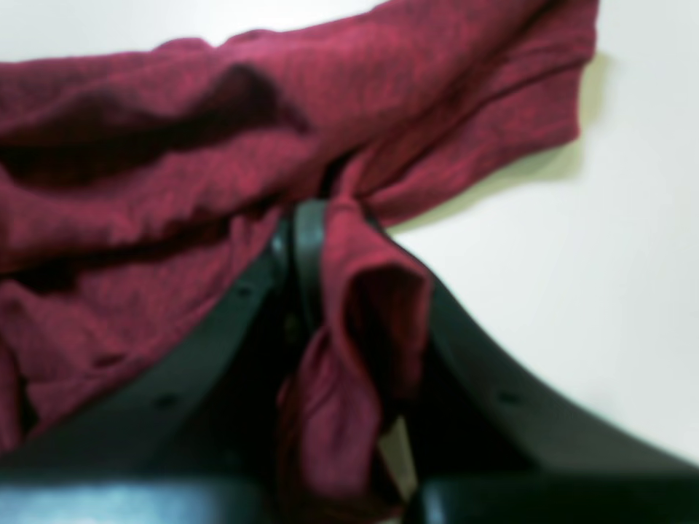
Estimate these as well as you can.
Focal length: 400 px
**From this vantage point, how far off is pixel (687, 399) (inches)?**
I'd say 3.4 inches.

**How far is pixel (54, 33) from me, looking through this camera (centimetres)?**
Its depth is about 13.2 centimetres.

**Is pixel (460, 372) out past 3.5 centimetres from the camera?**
yes

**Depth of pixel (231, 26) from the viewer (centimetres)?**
It's roughly 12.1 centimetres from the lens.

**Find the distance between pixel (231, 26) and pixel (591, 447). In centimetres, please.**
About 13.6 centimetres, straight-line.

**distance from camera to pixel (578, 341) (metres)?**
0.093 metres from the camera.

